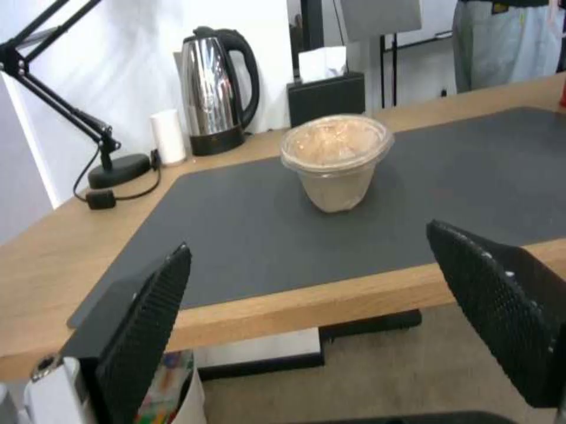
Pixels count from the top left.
**Report the depth value at point (382,401). Answer in cm. A rough figure will do. Leave out the unit.**
110

**Does point (305,391) appear closer to the camera than point (90,86) in this picture? Write 1 for yes and 0 for no.**
0

**Need the farther of point (137,144) and point (441,398) from the camera.**
point (441,398)

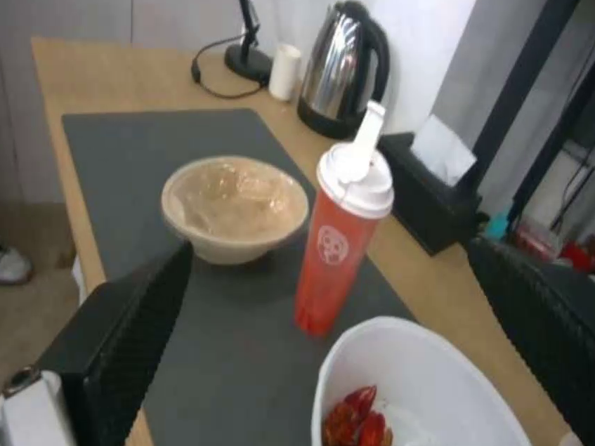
**Report the depth value at point (419,369). Answer in cm. A rough figure will do. Leave out the unit.**
40

**Does point (313,88) appear closer to the camera than point (452,63) in this picture? Write 1 for yes and 0 for no.**
0

**Need the farther of point (541,168) and point (128,237) from the camera.**
point (541,168)

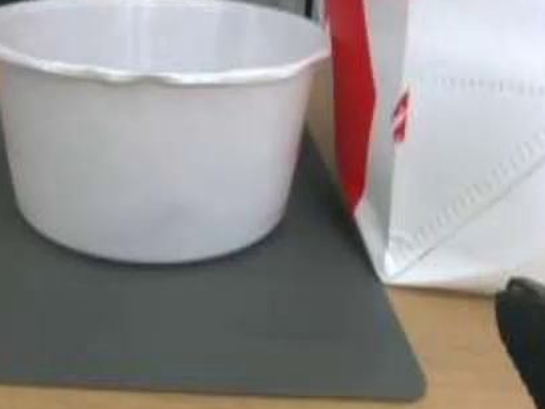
**Report the depth value at point (228,152). Answer in cm. A rough figure will do. Leave out the unit.**
36

**Does point (201,311) appear closer to the camera than point (402,279) in this picture? Write 1 for yes and 0 for no.**
1

**Need the farther of point (537,140) and point (73,363) from the camera.**
point (537,140)

